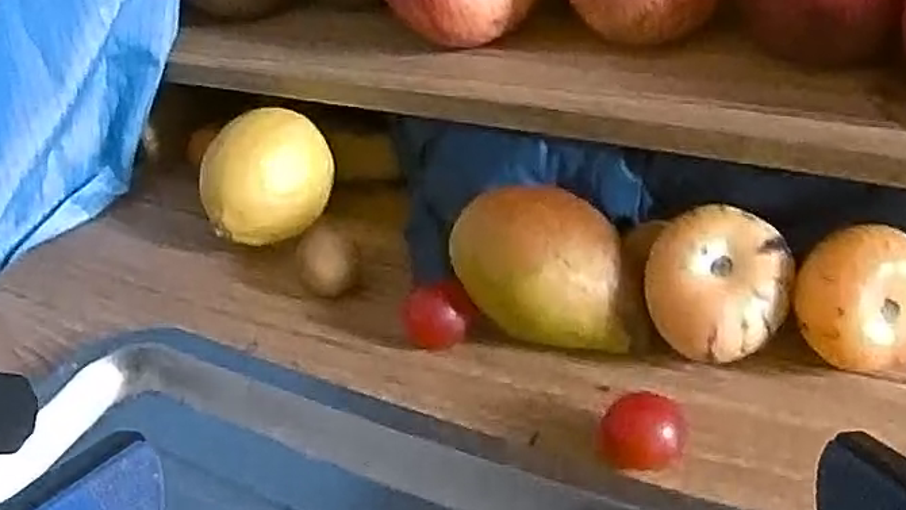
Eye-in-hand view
How far does the camera sit from the lemon at pixel [271, 165]?
a. 56.3 cm
b. 28.1 cm
c. 79.7 cm
d. 39.8 cm
d
Planning a pinch grasp on the lemon at pixel [271, 165]: how wide is it?
a. 2.1 cm
b. 5.5 cm
c. 3.4 cm
b
